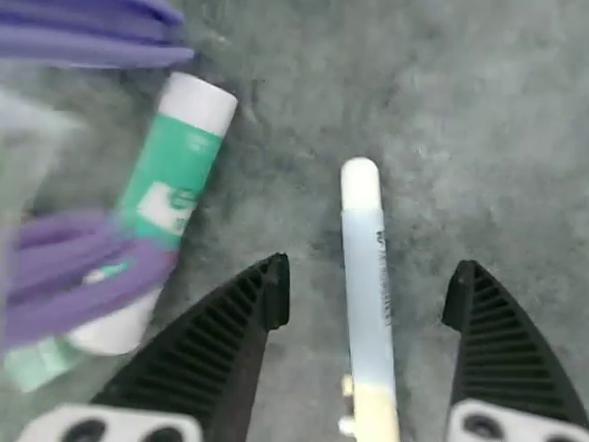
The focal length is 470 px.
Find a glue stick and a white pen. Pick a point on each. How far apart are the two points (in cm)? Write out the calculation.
Glue stick: pixel (175, 183), depth ≈ 13.9 cm
White pen: pixel (362, 226), depth ≈ 13.7 cm
Offset across the image ≈ 5.7 cm
Depth offset = 13.9 - 13.7 = 0.2 cm
Distance = sqrt(offset across the image^2 + depth offset^2) = sqrt(5.7^2 + 0.2^2) = 5.7 cm
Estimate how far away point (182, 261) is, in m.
0.152
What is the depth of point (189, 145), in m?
0.139
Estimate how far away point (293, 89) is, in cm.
15.5
